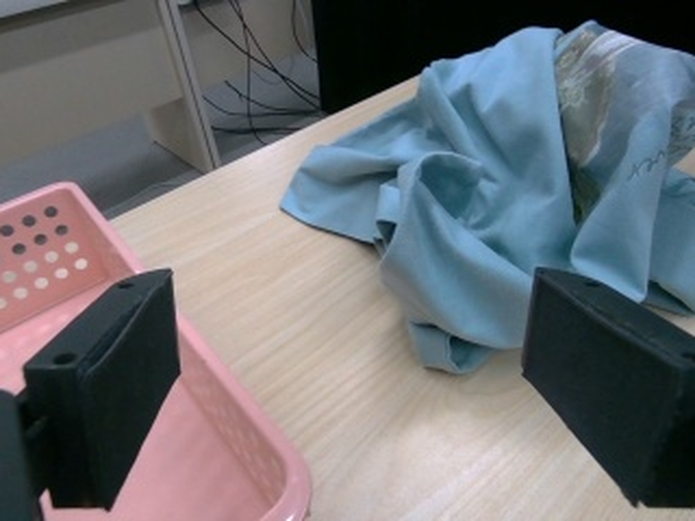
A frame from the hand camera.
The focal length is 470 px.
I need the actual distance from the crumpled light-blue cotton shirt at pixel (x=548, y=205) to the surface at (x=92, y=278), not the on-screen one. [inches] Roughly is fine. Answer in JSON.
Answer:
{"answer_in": 13}
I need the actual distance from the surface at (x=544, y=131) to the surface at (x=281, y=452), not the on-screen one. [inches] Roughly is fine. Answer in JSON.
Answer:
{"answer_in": 9}
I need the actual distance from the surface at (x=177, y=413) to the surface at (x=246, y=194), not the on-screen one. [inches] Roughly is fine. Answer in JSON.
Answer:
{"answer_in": 9}
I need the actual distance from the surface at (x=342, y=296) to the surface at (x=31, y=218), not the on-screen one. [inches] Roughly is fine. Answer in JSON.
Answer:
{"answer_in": 9}
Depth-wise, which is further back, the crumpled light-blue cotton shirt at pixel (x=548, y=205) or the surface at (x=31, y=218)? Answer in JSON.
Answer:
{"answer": "surface at (x=31, y=218)"}
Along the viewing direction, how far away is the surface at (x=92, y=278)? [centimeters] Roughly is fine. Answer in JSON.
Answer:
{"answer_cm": 35}
